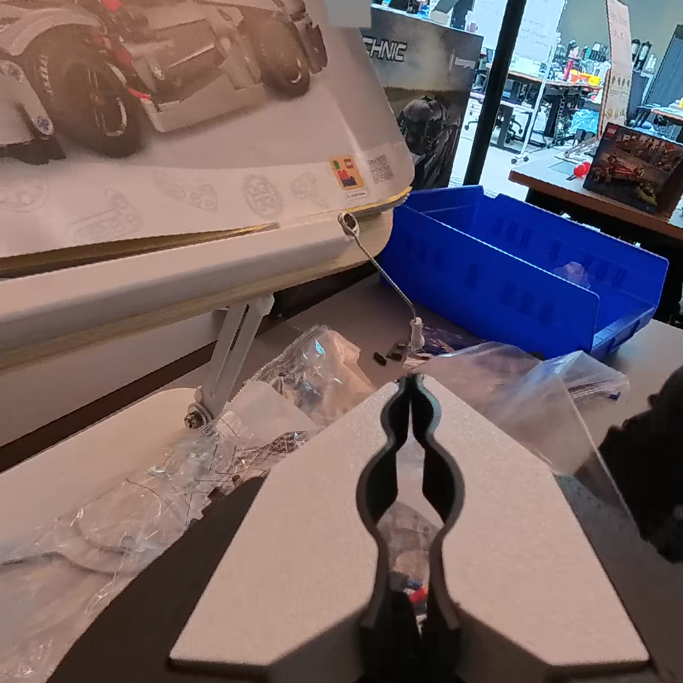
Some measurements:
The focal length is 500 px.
Question: For pixel (393, 92) and pixel (496, 358), whose distance to the camera is larger?
Answer: pixel (393, 92)

Question: please estimate depth for pixel (70, 588)
Answer: 251 mm

Question: So is pixel (97, 31) further from the camera than 100 mm, would you say? Yes or no?
Answer: yes

Question: Tell me the distance between the camera and pixel (556, 546).
Answer: 71 mm

Question: Identify the one closer to the camera: pixel (390, 271) or pixel (372, 568).
Answer: pixel (372, 568)

Question: What's the distance between pixel (496, 358) and pixel (372, 568)?
Answer: 438 mm

Question: In the actual world, pixel (70, 588) is how far from pixel (390, 271)?
Answer: 473 mm

